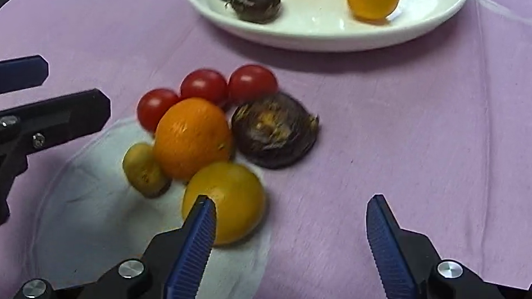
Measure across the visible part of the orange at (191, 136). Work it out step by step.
Actual size ≈ 4.3 cm
Edge pixels: (153, 156), (226, 119)
Apparent size = √((226 - 153)² + (156 - 119)²) = 82 px
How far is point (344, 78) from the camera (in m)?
0.232
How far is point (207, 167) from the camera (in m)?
0.161
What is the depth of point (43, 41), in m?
0.311
